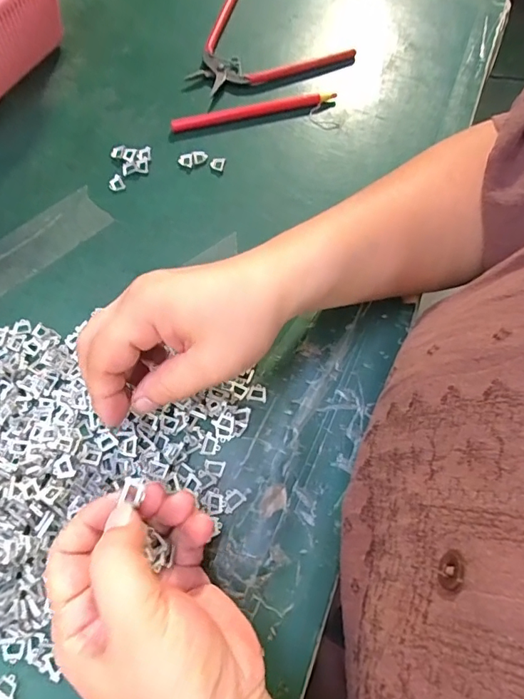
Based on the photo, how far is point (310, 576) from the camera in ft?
0.882

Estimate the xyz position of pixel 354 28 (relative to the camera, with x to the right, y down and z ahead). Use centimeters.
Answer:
(8.6, -29.7, 42.0)

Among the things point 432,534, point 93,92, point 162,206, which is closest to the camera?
point 432,534

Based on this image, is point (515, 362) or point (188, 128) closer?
point (515, 362)

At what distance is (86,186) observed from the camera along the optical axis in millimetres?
365

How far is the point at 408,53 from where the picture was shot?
1.349ft

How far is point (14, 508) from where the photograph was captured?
10.74 inches

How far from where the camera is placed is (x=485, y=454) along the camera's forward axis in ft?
0.580

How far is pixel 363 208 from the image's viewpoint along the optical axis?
0.266 metres

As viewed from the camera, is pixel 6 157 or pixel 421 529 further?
pixel 6 157

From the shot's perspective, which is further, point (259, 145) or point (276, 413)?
point (259, 145)

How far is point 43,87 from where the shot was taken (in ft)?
1.313

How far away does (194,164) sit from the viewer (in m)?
0.371

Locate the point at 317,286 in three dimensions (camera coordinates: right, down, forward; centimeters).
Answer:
(2.9, -3.3, 24.1)

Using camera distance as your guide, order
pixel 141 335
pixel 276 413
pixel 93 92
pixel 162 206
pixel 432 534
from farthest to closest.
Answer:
pixel 93 92 > pixel 162 206 > pixel 276 413 > pixel 141 335 > pixel 432 534

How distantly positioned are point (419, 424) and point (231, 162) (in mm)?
263

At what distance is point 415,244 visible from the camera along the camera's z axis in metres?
0.264

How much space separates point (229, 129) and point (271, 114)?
0.038 m

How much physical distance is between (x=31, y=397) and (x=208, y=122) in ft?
0.833

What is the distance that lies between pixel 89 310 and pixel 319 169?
0.211 metres

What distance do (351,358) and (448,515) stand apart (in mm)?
148

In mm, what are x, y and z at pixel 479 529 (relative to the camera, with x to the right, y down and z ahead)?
(75, 62, 165)

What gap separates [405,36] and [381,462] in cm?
40.5
